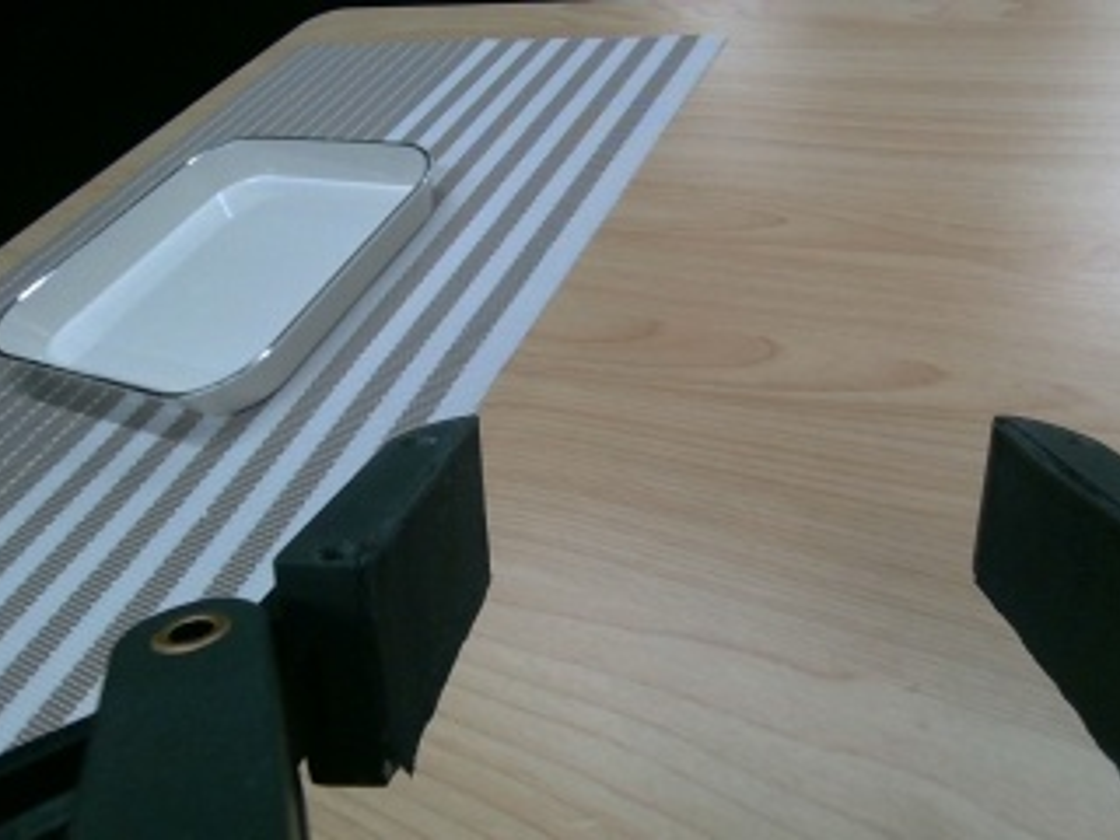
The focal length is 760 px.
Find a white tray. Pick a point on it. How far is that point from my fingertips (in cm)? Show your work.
Where the fingertips would meet: at (730, 463), depth ≈ 11.2 cm
White tray: at (190, 306), depth ≈ 32.1 cm
Forward = object depth − fingertip depth = 32.1 − 11.2 = 20.9 cm
Right of the fingertips ≈ -21.2 cm
Down from the fingertips ≈ -5.4 cm
Straight-line distance = √(forward² + right² + down²) = √(20.9² + (-21.2)² + (-5.4)²) = 30.3 cm
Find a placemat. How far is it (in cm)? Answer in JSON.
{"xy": [117, 502], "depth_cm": 25.3}
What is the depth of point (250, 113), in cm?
43.9
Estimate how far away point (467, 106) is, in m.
0.39
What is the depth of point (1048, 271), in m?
0.24
